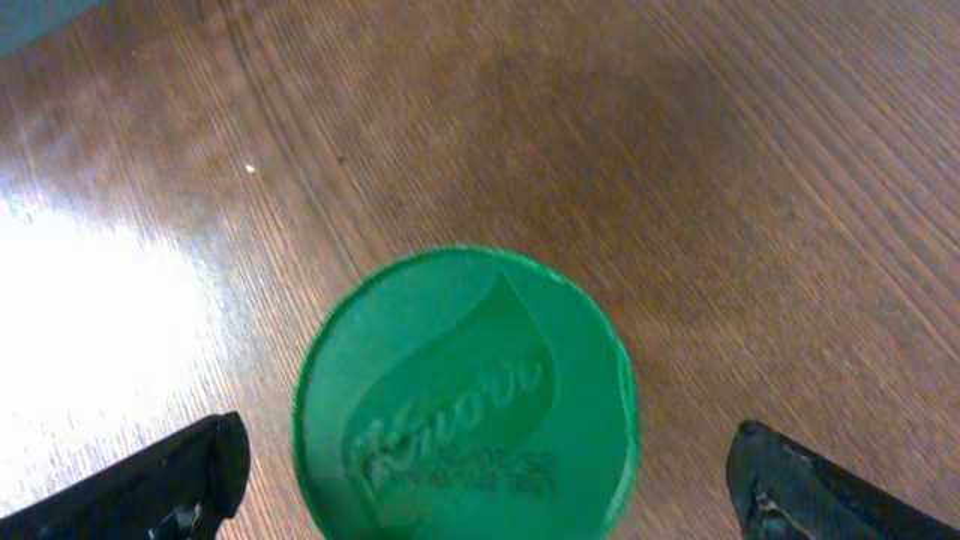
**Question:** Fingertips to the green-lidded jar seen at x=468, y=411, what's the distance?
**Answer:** Something like 0.010m.

